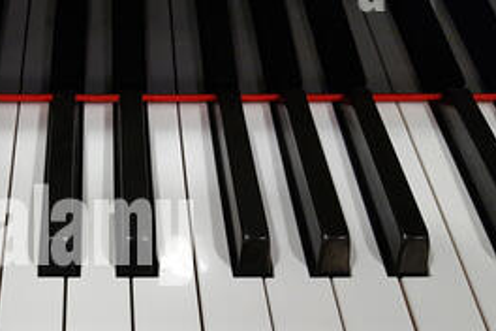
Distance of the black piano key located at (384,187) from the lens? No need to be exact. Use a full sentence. From where the picture was taken, the black piano key located at (384,187) is about 43 cm away.
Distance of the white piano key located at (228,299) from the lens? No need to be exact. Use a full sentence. From where the picture was taken, the white piano key located at (228,299) is about 41 cm away.
